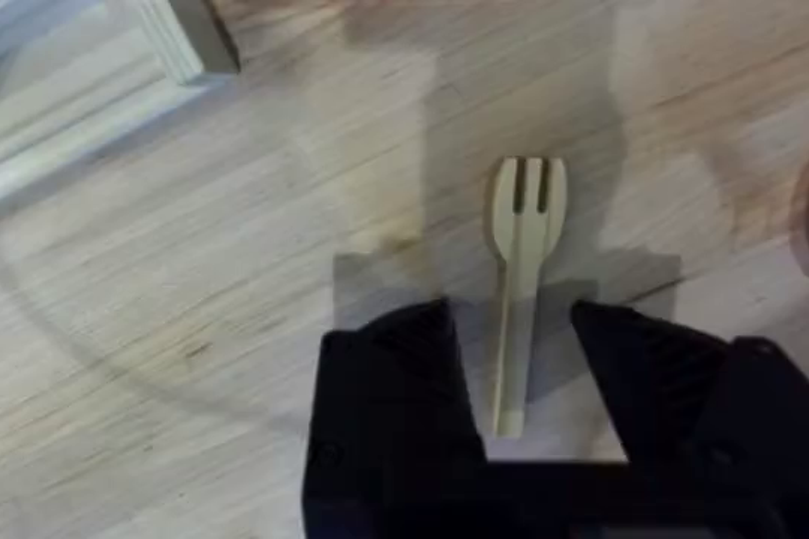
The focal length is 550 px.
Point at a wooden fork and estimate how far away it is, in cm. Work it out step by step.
Position in the image: (522, 270)
Edge pixels: (527, 156), (527, 384)
Size in pixels = 384 - 156 = 228 px
Physical size: about 9.0 cm
Depth = focal length * physical size / size in pixels = 550 * 9.0 / 228 = 21.7 cm
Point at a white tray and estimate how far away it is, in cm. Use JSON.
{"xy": [48, 90], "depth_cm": 16.9}
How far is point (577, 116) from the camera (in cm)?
18.7
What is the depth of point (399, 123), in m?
0.185
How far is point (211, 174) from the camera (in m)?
0.188
